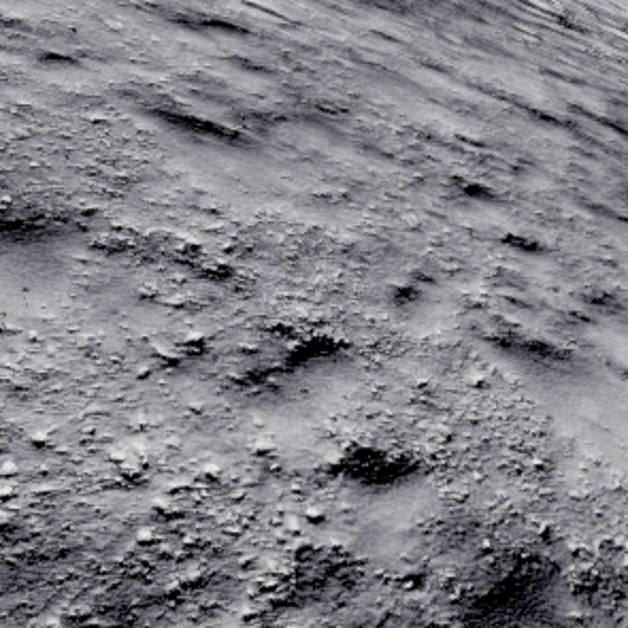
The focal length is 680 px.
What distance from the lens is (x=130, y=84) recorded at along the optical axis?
724 centimetres

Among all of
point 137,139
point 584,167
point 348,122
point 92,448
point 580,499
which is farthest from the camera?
point 584,167

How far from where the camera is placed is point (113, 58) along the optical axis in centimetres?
751

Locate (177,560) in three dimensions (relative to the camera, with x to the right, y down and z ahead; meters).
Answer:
(-0.65, 1.24, 3.90)

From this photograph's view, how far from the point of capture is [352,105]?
8873mm

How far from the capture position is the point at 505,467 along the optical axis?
517 cm

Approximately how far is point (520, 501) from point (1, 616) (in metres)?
3.22

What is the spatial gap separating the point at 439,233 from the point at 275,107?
98.9 inches

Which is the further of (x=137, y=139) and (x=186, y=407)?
(x=137, y=139)

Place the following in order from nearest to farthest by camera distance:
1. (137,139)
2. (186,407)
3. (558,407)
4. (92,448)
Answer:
1. (92,448)
2. (186,407)
3. (558,407)
4. (137,139)

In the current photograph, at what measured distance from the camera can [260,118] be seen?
306 inches

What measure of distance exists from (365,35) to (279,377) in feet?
27.1

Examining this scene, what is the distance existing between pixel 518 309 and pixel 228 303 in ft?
10.1

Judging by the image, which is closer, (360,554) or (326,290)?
(360,554)

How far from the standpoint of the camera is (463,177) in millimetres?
8537

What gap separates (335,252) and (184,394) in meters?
2.27

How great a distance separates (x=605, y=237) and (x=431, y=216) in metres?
2.95

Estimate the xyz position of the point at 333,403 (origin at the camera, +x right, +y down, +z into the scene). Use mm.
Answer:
(177, 613, 5059)

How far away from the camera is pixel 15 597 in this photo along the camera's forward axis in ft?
11.6

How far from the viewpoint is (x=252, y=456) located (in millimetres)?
4514

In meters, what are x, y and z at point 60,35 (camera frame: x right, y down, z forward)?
(-2.59, -2.97, 7.44)

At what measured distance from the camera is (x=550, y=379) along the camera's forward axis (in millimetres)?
6153
